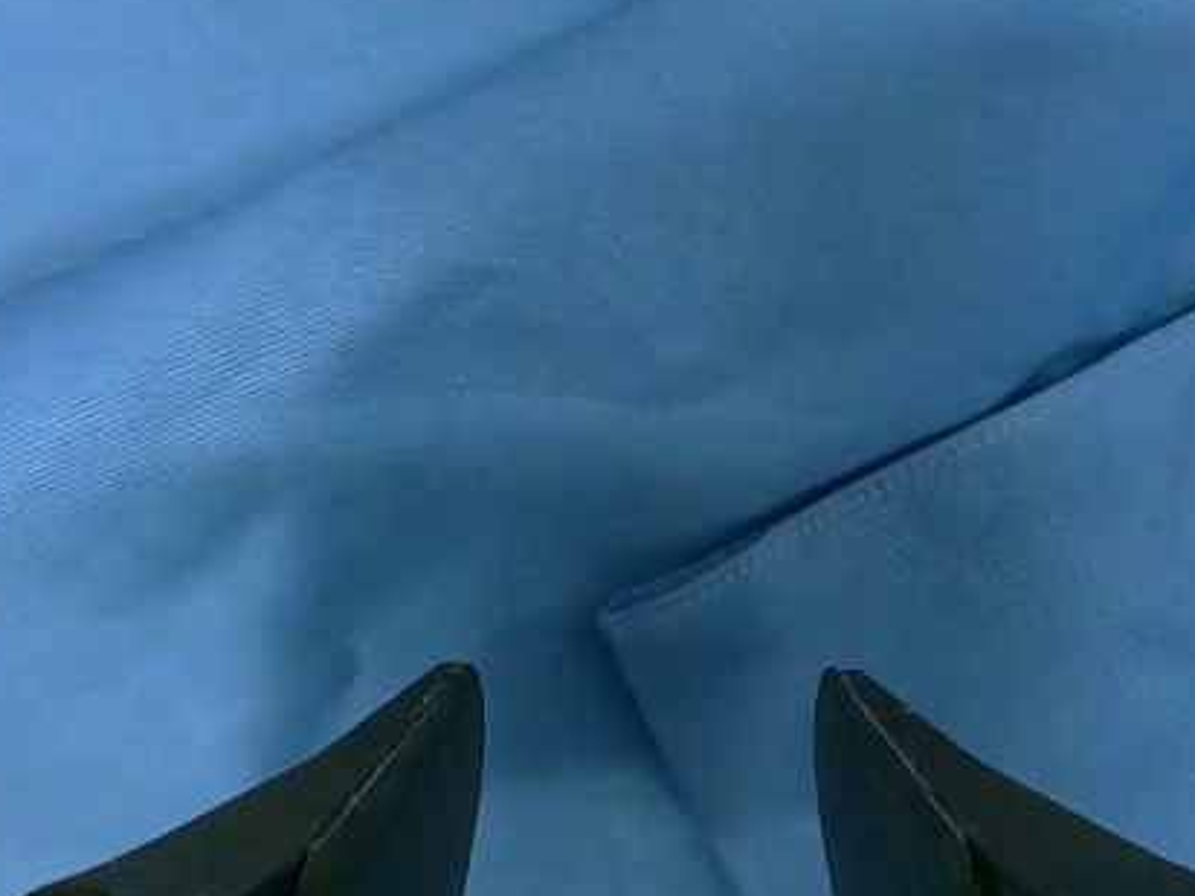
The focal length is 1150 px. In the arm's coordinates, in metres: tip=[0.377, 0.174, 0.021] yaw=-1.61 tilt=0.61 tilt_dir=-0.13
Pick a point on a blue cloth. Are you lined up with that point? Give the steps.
Blue cloth: at (1013, 291)
Where the gripper would land if lowered vertically: (621, 635)
Offset right in the picture ≈ 0.053 m
Offset up in the picture ≈ 0.049 m
Picture right, in the arm's axes = (cos(yaw), sin(yaw)) = (cos(-1.61), sin(-1.61)) = (-0.039, -0.999)
Picture up, in the arm's axes = (-sin(yaw), cos(yaw)) = (0.999, -0.039)
Move = offset right · picture right + offset up · picture up = 0.053 · (-0.039, -0.999) + 0.049 · (0.999, -0.039) = (0.047, -0.055) m
Target = tip + move = (0.377, 0.174) + (0.047, -0.055) = (0.424, 0.119) m
Distance to move = √(0.047² + (-0.055)²) = 0.072 m
Lined up (within 0.02 m)? 0.072 ≥ 0.02, so no
